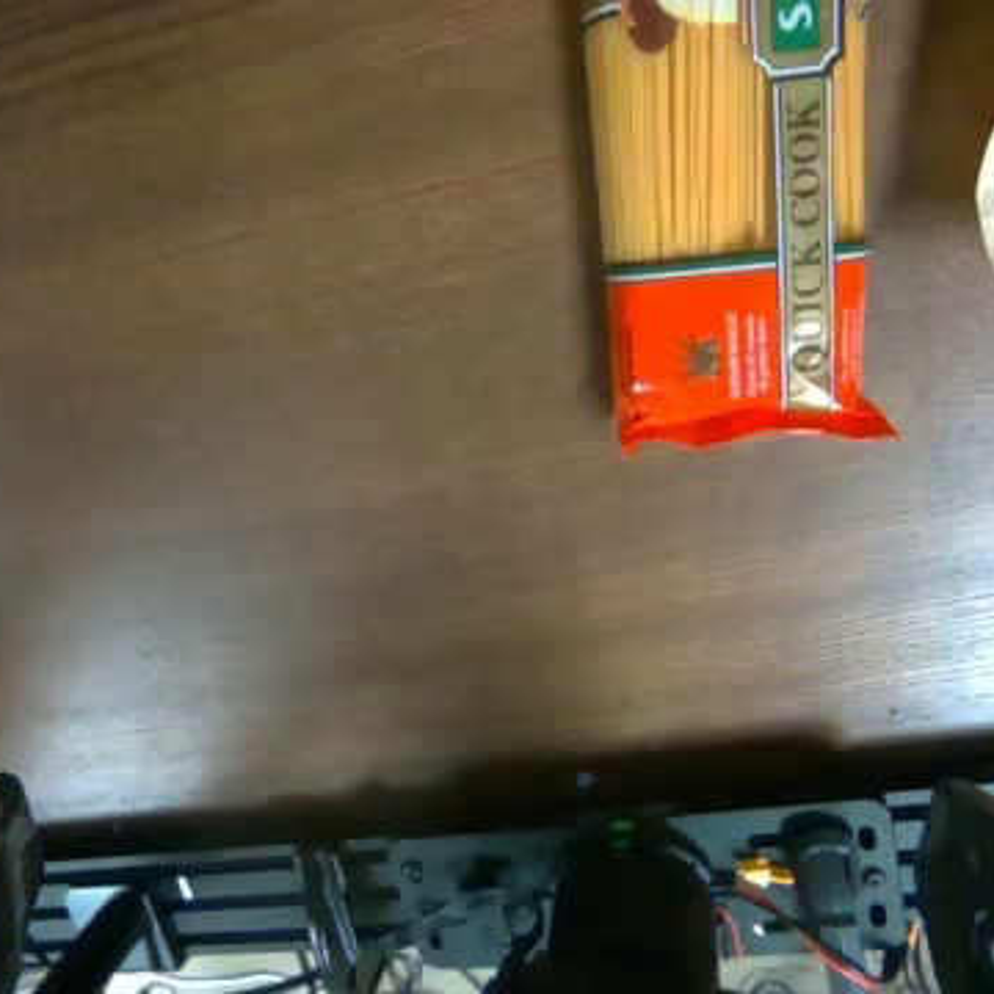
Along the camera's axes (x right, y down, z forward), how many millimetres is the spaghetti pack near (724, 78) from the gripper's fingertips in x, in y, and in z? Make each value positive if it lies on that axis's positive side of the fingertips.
[72, -157, 166]
